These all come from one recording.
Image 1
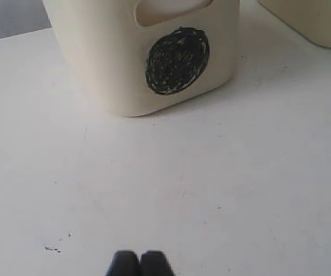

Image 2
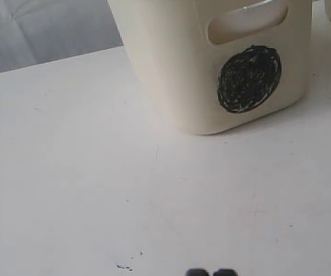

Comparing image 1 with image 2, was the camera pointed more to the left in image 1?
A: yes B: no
B: no

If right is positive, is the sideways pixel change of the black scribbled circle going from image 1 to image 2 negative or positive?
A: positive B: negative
A: positive

